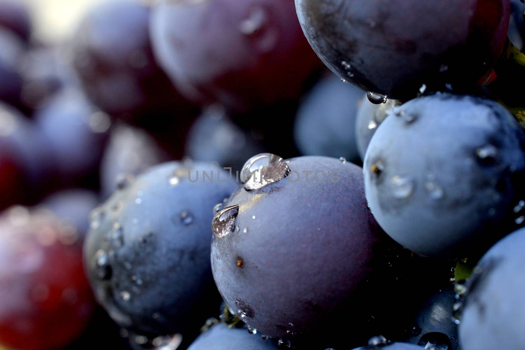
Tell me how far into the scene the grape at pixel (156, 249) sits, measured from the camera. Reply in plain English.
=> The grape at pixel (156, 249) is at a depth of 2 in.
